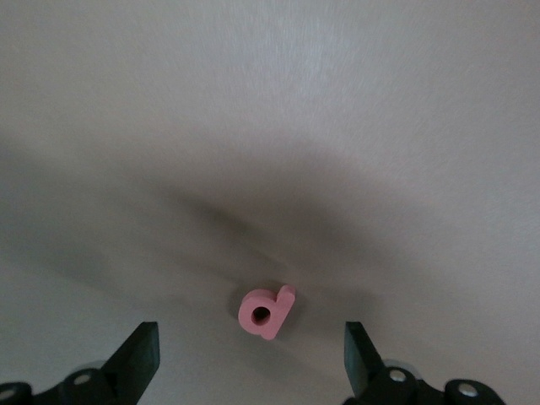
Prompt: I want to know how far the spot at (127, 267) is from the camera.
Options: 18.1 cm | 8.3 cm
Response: 18.1 cm

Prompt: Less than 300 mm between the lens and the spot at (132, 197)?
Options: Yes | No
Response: Yes

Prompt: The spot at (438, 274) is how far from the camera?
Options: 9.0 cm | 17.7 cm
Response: 17.7 cm

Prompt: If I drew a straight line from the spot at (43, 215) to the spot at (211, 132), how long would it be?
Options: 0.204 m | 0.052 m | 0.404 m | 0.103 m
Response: 0.103 m

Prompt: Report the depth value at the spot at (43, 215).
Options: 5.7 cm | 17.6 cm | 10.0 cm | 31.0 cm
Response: 17.6 cm

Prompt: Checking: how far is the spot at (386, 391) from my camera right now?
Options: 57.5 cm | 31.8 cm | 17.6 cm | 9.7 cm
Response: 9.7 cm

